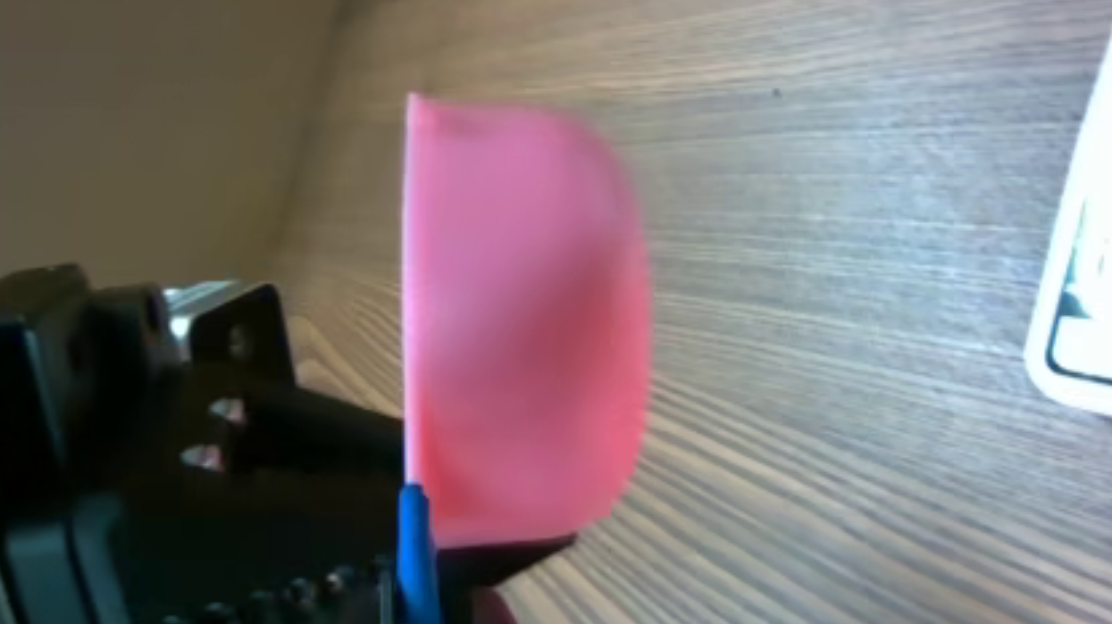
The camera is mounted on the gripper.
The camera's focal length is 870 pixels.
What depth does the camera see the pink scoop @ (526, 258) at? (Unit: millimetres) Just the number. 122
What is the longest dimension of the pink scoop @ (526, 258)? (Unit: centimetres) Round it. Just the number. 6
